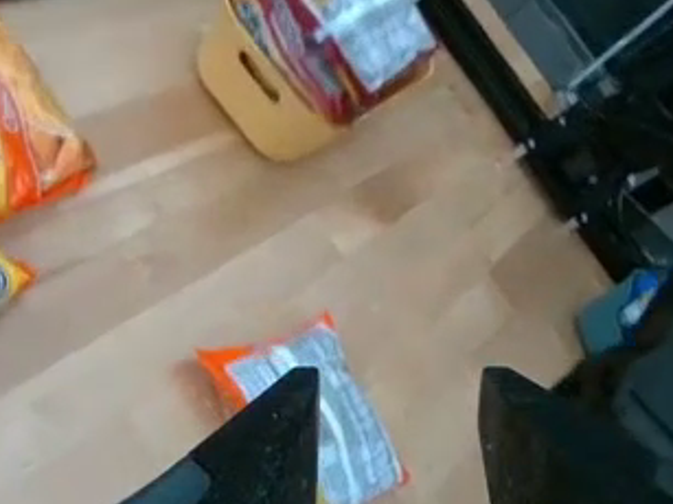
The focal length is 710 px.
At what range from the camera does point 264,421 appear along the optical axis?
8.3 cm

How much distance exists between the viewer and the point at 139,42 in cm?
56.5

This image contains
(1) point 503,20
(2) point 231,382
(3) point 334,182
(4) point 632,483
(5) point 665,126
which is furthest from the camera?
(1) point 503,20

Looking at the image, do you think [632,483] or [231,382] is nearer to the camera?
[632,483]

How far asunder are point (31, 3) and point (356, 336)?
0.35 m

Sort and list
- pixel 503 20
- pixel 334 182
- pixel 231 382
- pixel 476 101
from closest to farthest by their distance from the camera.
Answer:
pixel 231 382
pixel 334 182
pixel 476 101
pixel 503 20

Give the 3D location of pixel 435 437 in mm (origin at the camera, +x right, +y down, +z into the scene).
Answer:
(79, 150, 569)

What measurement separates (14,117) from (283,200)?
224 millimetres

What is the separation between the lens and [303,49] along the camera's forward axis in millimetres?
527

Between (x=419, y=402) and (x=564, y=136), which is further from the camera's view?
(x=564, y=136)

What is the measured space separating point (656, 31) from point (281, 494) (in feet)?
4.40

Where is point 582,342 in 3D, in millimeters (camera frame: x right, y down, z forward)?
(263, 98, 760)

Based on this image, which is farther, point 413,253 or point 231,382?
point 413,253

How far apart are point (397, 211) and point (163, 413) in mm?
317

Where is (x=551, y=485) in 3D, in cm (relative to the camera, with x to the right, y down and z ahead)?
(2.4, 2.6, 7.8)

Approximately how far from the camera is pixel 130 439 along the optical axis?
0.42m

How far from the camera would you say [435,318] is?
2.080 feet

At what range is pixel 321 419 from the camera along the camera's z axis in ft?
1.49

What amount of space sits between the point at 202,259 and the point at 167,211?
0.140 feet

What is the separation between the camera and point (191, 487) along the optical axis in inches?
2.62

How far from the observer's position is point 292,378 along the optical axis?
10.0 cm

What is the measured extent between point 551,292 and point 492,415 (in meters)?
0.70

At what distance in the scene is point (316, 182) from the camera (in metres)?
0.62
